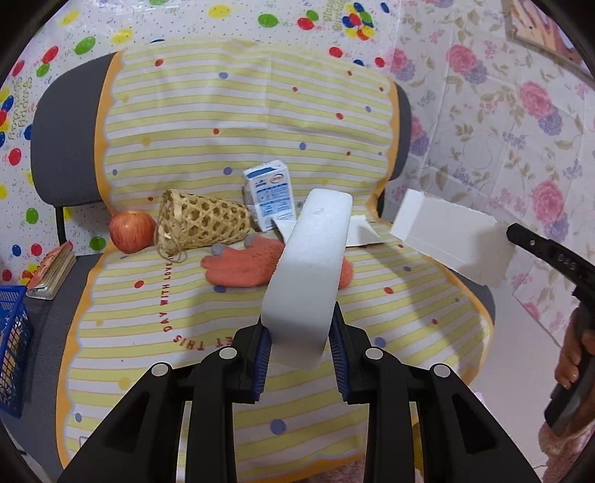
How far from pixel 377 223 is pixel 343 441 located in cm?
42.9

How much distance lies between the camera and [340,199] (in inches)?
5.64

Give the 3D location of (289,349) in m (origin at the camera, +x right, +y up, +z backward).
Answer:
(-0.005, -0.046, -0.103)

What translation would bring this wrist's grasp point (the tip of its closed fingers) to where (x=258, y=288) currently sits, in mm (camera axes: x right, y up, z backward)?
(-47, -6, -129)

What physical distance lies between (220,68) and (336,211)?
313 mm

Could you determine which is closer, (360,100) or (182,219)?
(182,219)

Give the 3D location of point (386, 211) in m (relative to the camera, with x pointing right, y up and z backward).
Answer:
(0.314, 0.149, -0.780)

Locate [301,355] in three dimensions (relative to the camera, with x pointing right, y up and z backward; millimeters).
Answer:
(1, -50, -105)

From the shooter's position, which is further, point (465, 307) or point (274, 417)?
point (465, 307)

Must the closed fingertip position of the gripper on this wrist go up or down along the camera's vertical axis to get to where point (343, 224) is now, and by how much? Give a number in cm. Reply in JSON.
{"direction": "up", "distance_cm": 5.1}

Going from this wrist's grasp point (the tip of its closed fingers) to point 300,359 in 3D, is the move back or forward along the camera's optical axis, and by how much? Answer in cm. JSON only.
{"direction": "back", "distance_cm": 2.1}

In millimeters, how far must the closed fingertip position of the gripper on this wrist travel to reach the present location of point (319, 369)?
92

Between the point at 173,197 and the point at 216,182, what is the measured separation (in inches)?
3.93

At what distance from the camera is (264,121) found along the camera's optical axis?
31.5 centimetres

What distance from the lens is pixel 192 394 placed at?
63 millimetres

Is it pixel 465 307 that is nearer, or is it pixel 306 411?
pixel 306 411

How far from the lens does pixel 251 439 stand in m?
0.129

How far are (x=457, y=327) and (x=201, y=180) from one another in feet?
1.424

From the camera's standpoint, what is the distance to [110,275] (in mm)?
239

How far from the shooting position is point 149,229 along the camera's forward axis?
30.5cm

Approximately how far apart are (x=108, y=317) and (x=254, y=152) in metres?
0.313

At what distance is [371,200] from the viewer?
51.5 centimetres

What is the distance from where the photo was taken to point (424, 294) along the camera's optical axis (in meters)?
0.301

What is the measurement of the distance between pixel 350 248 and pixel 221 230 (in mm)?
208

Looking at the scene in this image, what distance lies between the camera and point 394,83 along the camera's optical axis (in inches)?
15.26

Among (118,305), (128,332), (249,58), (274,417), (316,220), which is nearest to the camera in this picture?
(316,220)

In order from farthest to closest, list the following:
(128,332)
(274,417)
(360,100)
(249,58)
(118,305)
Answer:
(360,100)
(249,58)
(118,305)
(128,332)
(274,417)
